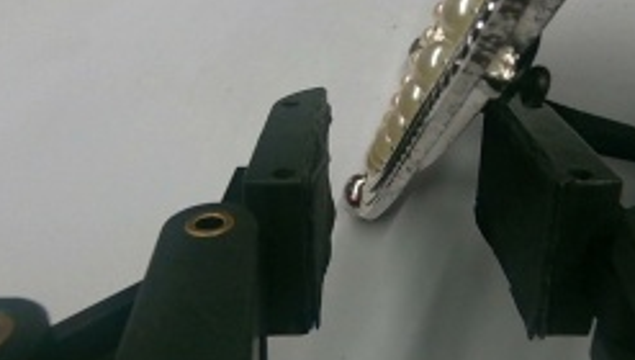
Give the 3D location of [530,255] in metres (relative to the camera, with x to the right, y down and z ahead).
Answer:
(0.033, 0.012, 0.085)

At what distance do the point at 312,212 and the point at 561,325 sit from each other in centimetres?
4.2

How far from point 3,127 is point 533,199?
0.198 metres

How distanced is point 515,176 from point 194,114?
0.130 meters

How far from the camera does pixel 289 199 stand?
0.083 meters

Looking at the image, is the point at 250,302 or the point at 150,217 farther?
the point at 150,217

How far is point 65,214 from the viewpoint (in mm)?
181

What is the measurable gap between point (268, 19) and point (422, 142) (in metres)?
0.142

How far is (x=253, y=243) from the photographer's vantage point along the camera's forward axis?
0.074 m

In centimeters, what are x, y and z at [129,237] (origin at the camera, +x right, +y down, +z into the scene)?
(-5.4, 1.7, 17.0)

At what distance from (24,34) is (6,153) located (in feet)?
0.228

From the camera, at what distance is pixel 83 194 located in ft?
0.605

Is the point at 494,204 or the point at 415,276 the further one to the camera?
the point at 415,276

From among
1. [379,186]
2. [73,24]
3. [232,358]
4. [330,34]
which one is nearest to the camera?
[232,358]

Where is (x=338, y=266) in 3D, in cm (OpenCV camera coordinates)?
(0.6, 2.3, 14.8)

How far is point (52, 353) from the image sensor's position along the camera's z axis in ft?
0.212

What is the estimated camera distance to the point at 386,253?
14.7 centimetres

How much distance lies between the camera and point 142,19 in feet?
0.770

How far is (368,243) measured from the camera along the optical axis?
0.492 ft

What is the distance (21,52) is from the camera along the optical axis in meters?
0.240

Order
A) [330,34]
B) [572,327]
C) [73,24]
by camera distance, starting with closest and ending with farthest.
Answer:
[572,327] → [330,34] → [73,24]

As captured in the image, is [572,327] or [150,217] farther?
[150,217]
